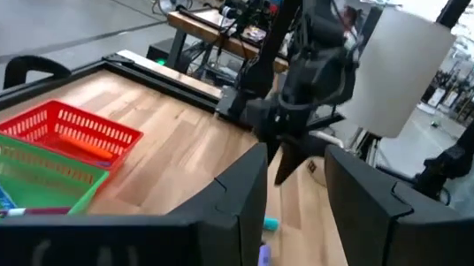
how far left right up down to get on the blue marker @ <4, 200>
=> Left by 32.7 cm, then down by 15.8 cm
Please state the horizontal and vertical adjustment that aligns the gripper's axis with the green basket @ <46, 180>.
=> Left by 31.0 cm, then down by 15.9 cm
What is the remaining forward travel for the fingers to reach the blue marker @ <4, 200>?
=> Approximately 17.8 cm
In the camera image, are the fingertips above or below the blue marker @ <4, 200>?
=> Above
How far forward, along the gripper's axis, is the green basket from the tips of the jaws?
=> Approximately 21.8 cm
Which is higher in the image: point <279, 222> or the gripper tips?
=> The gripper tips
